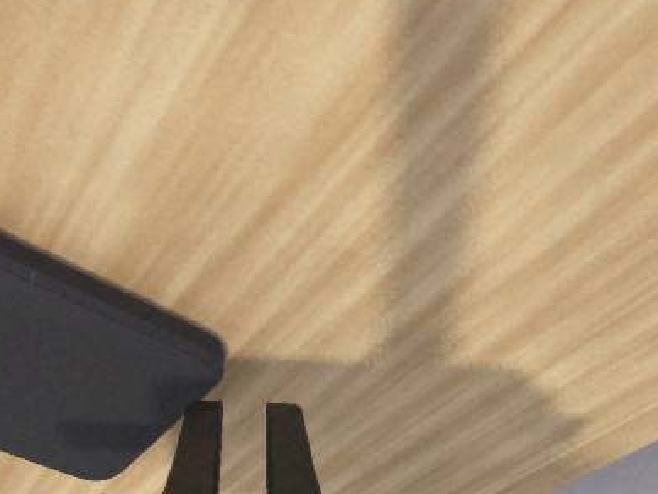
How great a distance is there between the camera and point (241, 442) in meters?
0.171

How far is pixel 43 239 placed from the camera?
120mm

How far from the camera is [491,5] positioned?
0.320 feet

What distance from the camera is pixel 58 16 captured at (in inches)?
3.61

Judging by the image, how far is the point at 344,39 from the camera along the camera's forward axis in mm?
99

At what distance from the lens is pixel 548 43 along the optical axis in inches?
4.03

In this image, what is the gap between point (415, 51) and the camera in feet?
0.332
